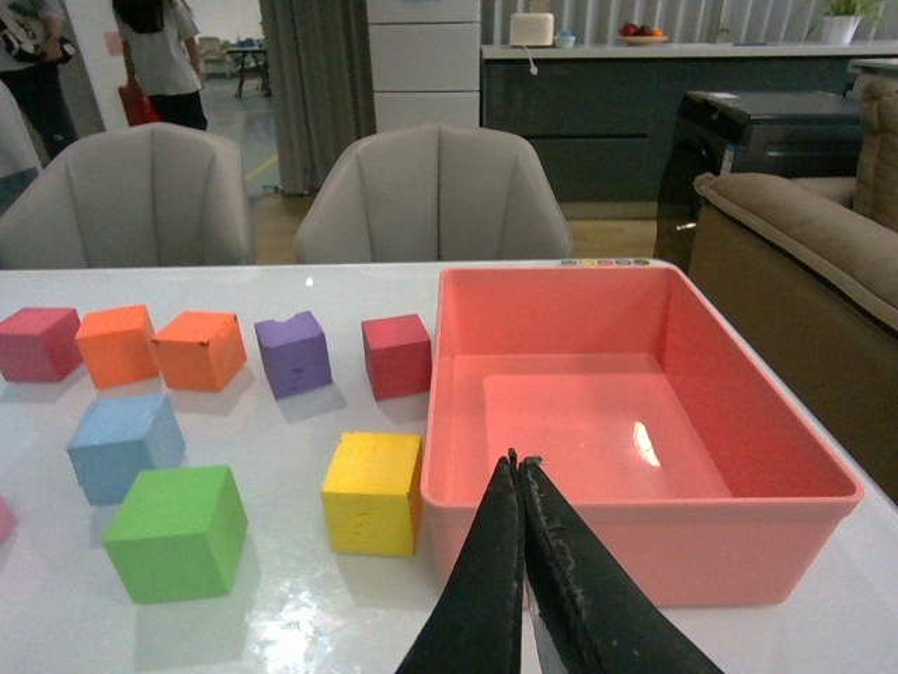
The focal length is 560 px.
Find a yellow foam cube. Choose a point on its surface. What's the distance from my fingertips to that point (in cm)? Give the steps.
Where the fingertips would meet: at (494, 469), depth ≈ 10.0 cm
Yellow foam cube: at (369, 490), depth ≈ 36.6 cm
Forward = object depth - fingertip depth = 36.6 - 10.0 = 26.6 cm
Right of the fingertips ≈ -6.1 cm
Down from the fingertips ≈ 7.4 cm
Total distance = sqrt(forward^2 + right^2 + down^2) = sqrt(26.6^2 + (-6.1)^2 + 7.4^2) = 28.3 cm
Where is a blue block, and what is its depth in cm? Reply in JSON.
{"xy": [126, 435], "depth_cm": 41.7}
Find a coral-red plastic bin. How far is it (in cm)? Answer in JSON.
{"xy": [604, 371], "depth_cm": 59.2}
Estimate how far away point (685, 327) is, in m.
0.543
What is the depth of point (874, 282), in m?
1.023
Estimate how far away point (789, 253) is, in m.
1.283
